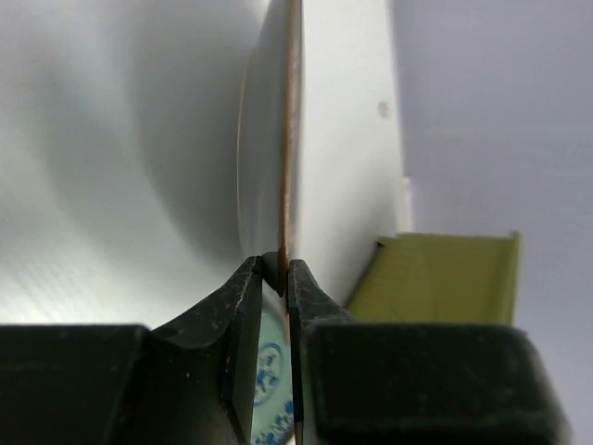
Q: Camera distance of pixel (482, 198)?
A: ~22.4 inches
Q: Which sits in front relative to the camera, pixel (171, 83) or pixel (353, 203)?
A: pixel (171, 83)
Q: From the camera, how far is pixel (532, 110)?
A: ~18.4 inches
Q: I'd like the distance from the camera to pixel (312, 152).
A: ~13.6 inches
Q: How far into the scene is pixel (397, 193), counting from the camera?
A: ~21.9 inches
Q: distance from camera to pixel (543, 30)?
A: ~16.4 inches
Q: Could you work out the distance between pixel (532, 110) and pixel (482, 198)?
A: ~5.8 inches
